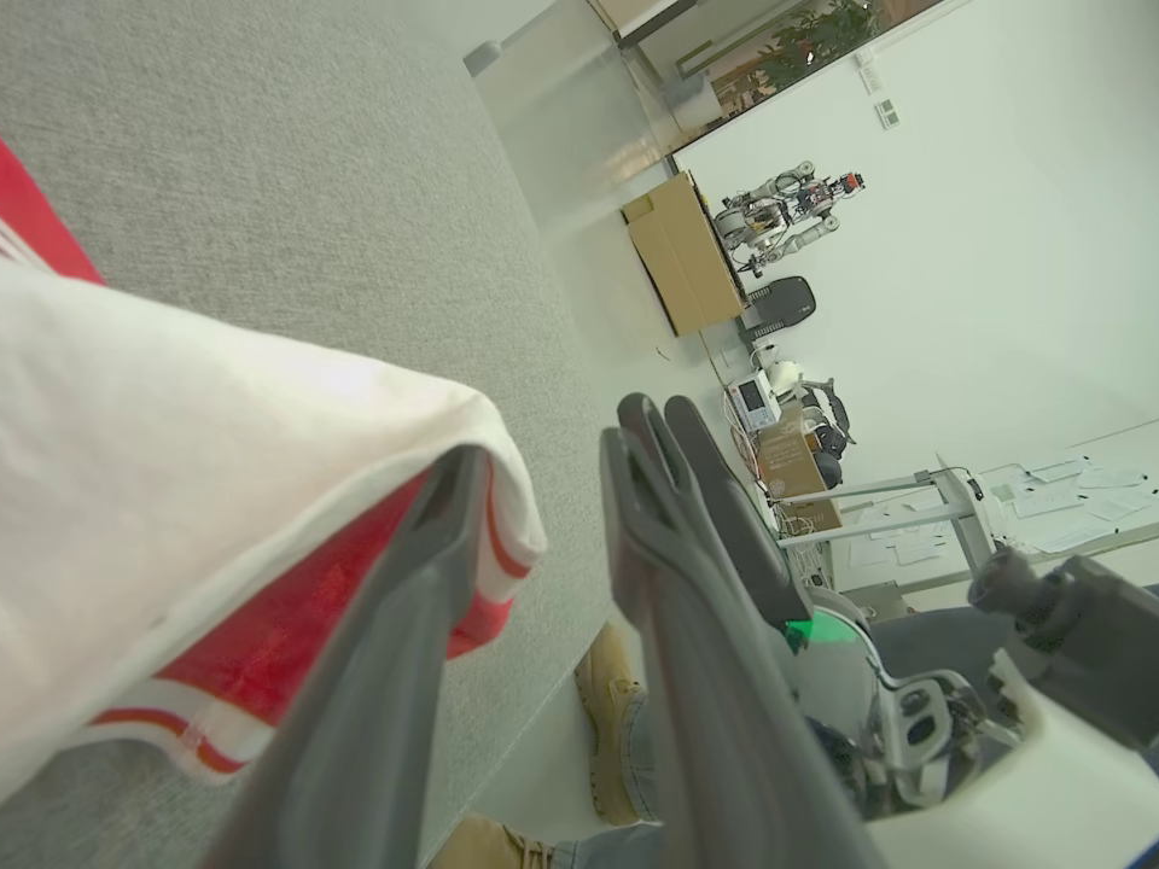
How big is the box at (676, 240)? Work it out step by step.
True size ≈ 57.0 cm
Opposite edges: (654, 190), (713, 324)
Size in the image = sqrt((713 - 654)^2 + (324 - 190)^2) = 146 px
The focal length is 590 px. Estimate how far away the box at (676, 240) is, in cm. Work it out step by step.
Distance from the camera = focal length * true size / size in the image = 590 * 57.0 / 146 = 230.3 cm
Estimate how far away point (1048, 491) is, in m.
2.77
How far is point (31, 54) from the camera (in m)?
0.15
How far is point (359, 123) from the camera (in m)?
0.28
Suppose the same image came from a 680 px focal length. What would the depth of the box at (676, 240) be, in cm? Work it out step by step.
Distance from the camera = focal length * true size / size in the image = 680 * 57.0 / 146 = 265.5 cm
